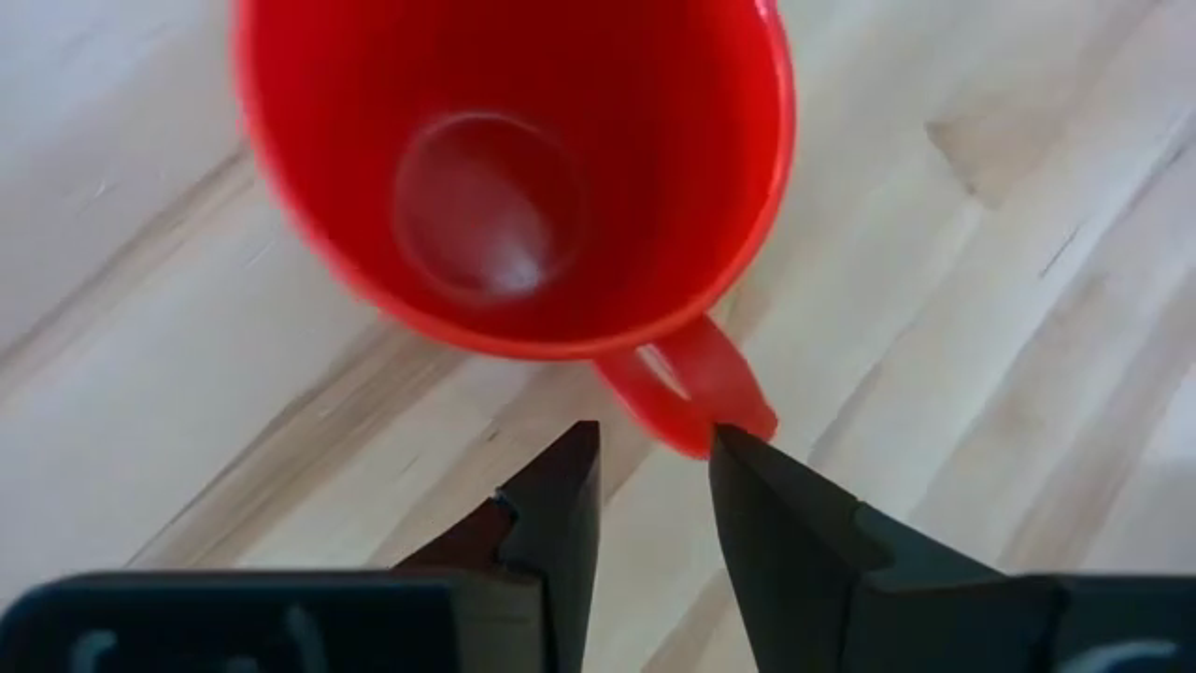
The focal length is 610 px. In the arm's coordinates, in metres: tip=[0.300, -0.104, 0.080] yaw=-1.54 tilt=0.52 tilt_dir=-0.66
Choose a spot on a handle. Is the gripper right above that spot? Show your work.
Handle: at (699, 354)
Spot straight below the gripper: (548, 418)
Offset right in the picture ≈ 0.012 m
Offset up in the picture ≈ 0.018 m
Picture right, in the arm's axes = (cos(yaw), sin(yaw)) = (cos(-1.54), sin(-1.54)) = (0.031, -1.000)
Picture up, in the arm's axes = (-sin(yaw), cos(yaw)) = (1.000, 0.031)
Move = offset right × picture right + offset up × picture up = 0.012 × (0.031, -1.000) + 0.018 × (1.000, 0.031) = (0.018, -0.011) m
New position = tip + move = (0.300, -0.104) + (0.018, -0.011) = (0.318, -0.115) m
Distance to move = √(0.018² + (-0.011)²) = 0.021 m
Lined up (within 0.02 m)? 0.021 ≥ 0.02, so no
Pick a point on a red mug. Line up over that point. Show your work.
Red mug: at (526, 150)
Spot straight below the gripper: (548, 418)
Offset right in the picture ≈ -0.011 m
Offset up in the picture ≈ 0.074 m
Picture right, in the arm's axes = (cos(yaw), sin(yaw)) = (cos(-1.54), sin(-1.54)) = (0.031, -1.000)
Picture up, in the arm's axes = (-sin(yaw), cos(yaw)) = (1.000, 0.031)
Move = offset right × picture right + offset up × picture up = -0.011 × (0.031, -1.000) + 0.074 × (1.000, 0.031) = (0.074, 0.013) m
New position = tip + move = (0.300, -0.104) + (0.074, 0.013) = (0.374, -0.091) m
Distance to move = √(0.074² + 0.013²) = 0.075 m
Lined up already (within 0.02 m)? 0.075 ≥ 0.02, so no
